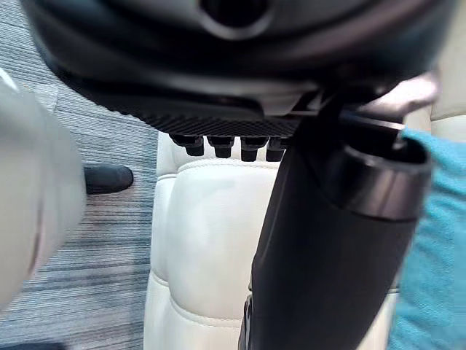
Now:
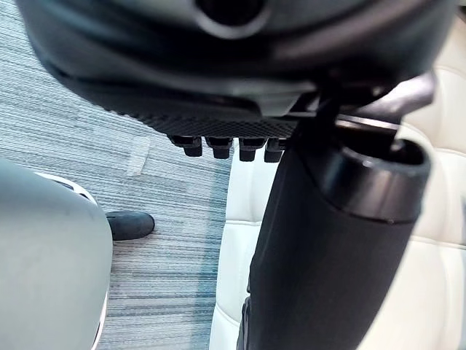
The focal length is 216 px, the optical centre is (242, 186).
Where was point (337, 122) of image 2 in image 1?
moved
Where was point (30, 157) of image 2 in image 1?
out of view
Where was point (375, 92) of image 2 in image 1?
on the gripper
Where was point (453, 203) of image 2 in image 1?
hidden
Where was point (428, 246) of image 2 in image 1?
hidden
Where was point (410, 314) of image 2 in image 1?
hidden
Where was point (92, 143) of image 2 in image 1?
out of view
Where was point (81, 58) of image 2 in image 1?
on the gripper
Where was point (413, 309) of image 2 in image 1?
hidden
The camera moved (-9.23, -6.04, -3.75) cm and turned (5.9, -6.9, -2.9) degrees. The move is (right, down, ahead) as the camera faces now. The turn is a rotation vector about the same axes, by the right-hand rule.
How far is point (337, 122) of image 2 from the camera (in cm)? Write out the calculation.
Same point in image 1: it moved, so can't triangulate
Estimated depth ≈ 4.9 cm
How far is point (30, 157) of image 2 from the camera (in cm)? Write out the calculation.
Same point in image 1: out of view, so can't triangulate
Estimated depth ≈ 48.1 cm
